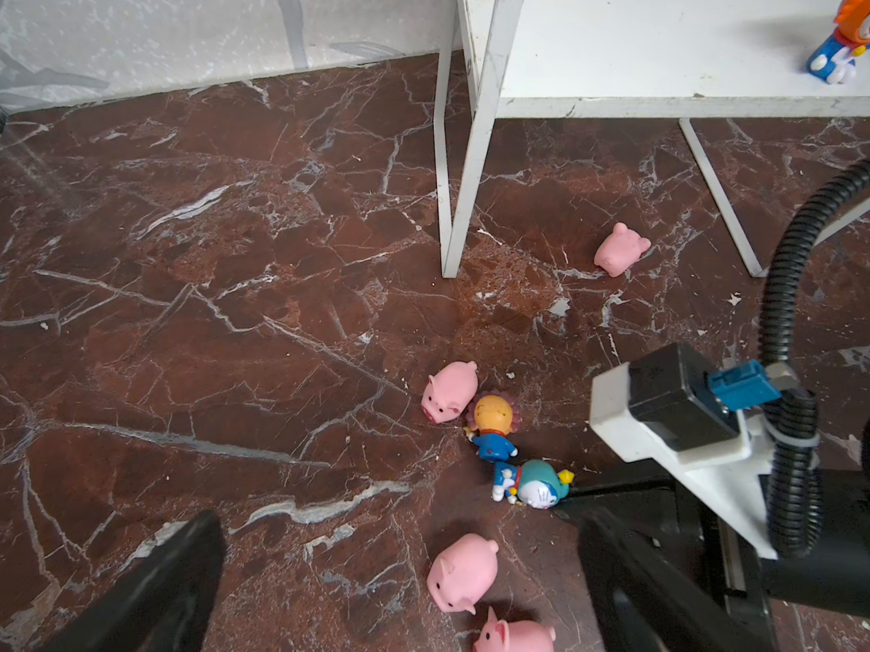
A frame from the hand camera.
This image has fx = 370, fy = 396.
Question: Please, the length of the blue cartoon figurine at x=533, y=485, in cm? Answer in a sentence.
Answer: The length of the blue cartoon figurine at x=533, y=485 is about 4.6 cm.

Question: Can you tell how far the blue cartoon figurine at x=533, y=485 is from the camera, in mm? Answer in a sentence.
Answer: The distance from the camera to the blue cartoon figurine at x=533, y=485 is 240 mm.

